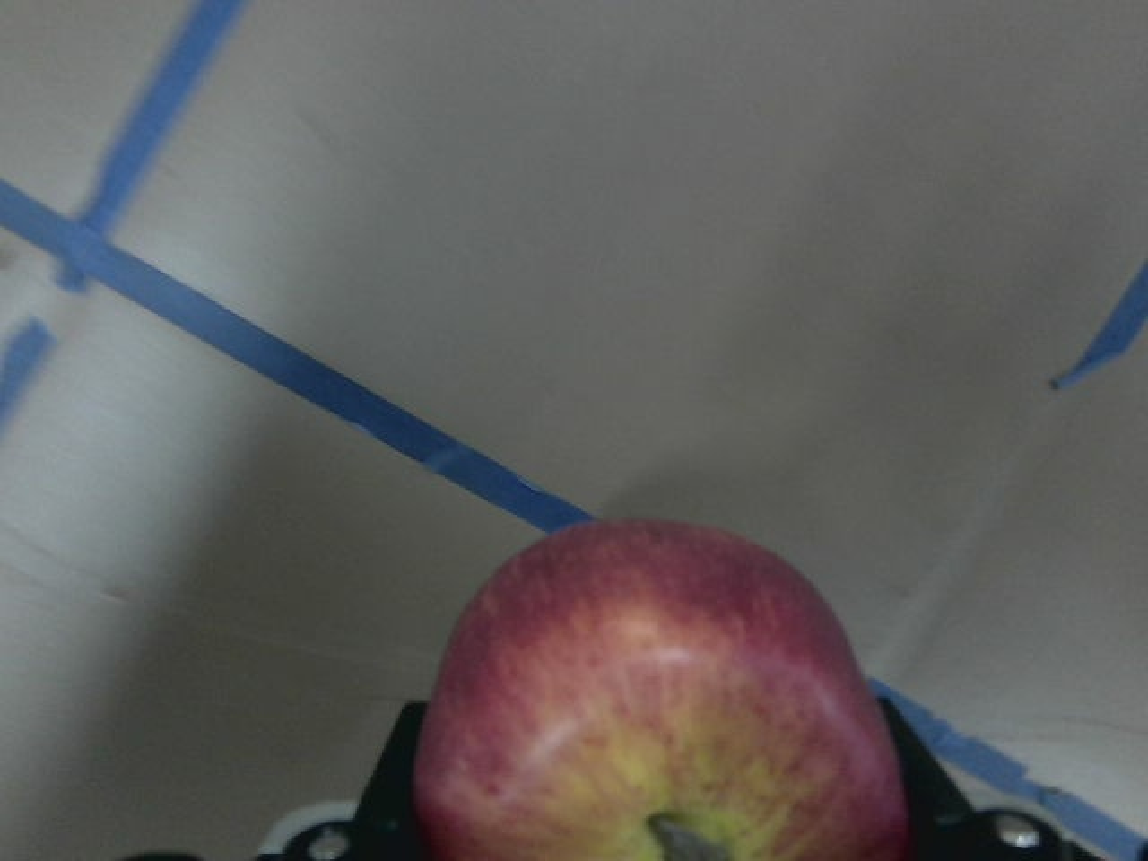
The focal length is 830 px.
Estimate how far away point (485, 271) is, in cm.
19.3
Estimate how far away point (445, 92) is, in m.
0.19
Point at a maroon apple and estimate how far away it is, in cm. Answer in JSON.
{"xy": [652, 695], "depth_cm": 14.2}
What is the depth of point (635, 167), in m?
0.19
